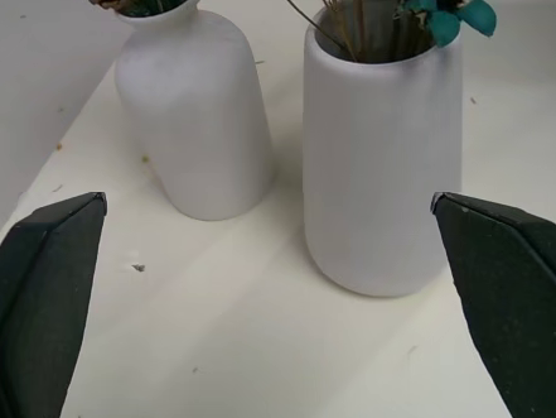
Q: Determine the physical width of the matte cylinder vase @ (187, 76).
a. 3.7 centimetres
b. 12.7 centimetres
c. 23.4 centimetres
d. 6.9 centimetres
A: d
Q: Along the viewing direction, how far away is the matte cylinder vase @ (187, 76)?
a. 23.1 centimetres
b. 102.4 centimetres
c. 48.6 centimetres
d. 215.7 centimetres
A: a
